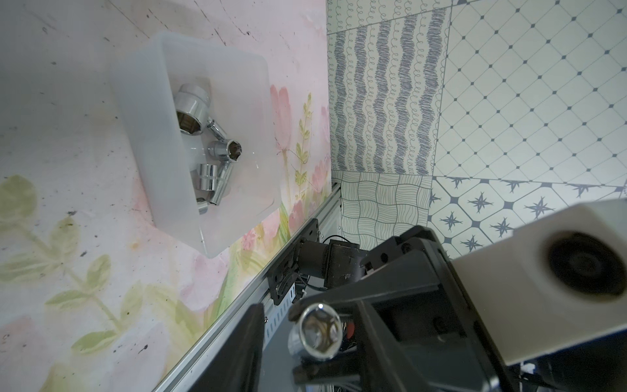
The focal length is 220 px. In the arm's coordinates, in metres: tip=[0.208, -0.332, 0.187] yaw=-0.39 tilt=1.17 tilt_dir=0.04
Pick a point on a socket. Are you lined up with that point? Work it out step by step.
Socket: pixel (315, 331)
Going straight down, the gripper lands at: (309, 315)
Error right in the image ≈ -0.003 m
Error up in the image ≈ -0.003 m
Image right, in the arm's axes = (cos(yaw), sin(yaw)) = (cos(-0.39), sin(-0.39)) = (0.925, -0.380)
Image up, in the arm's axes = (-sin(yaw), cos(yaw)) = (0.380, 0.925)
Move = error right × image right + error up × image up = -0.003 × (0.925, -0.380) + (-0.003) × (0.380, 0.925) = (-0.004, -0.002) m
Target = tip + move = (0.208, -0.332) + (-0.004, -0.002) = (0.204, -0.334) m
Length of the move = √((-0.004)² + (-0.002)²) = 0.004 m
Lined up (within 0.02 m)? 0.004 < 0.02, so yes
